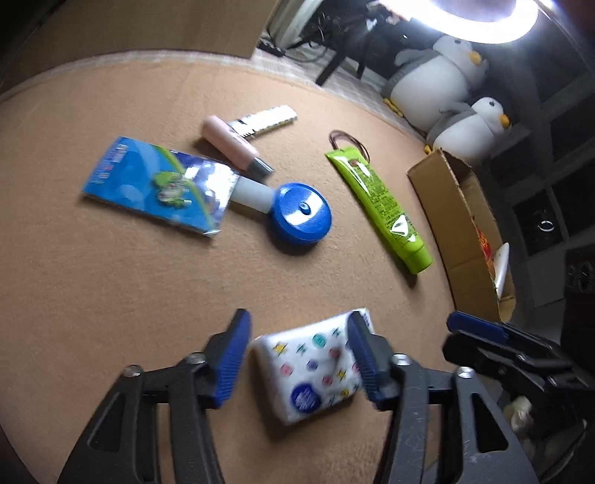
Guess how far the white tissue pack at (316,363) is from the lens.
About 11.6 cm
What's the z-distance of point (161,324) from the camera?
About 11.1 cm
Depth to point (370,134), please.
About 28.6 cm
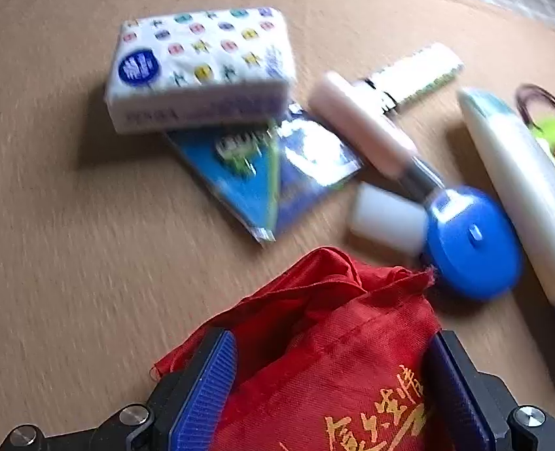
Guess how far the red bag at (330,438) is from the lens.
About 9.1 cm
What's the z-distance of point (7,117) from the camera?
About 16.8 cm
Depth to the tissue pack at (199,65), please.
About 14.5 cm
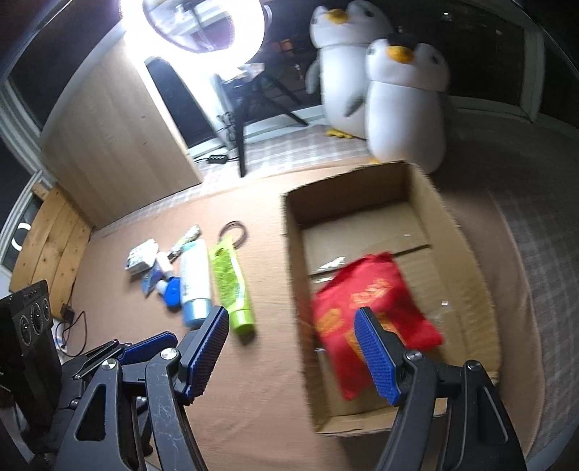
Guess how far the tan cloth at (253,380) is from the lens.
About 22.8 cm
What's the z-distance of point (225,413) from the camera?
About 21.3 cm
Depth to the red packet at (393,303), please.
About 17.3 cm
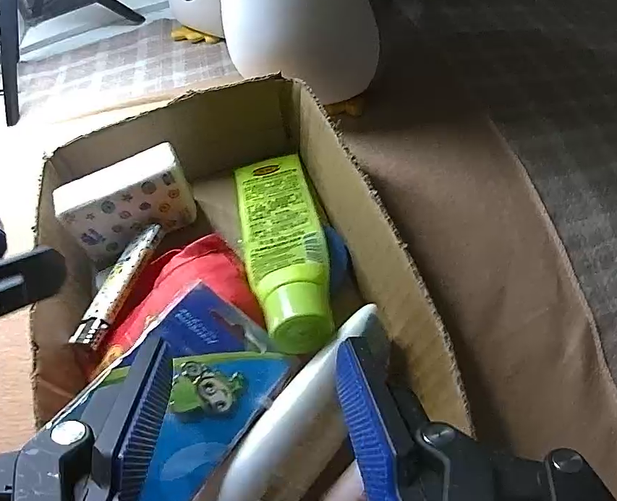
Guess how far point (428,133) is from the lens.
About 31.5 cm
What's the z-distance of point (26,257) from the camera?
About 13.4 cm
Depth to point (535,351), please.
About 22.7 cm
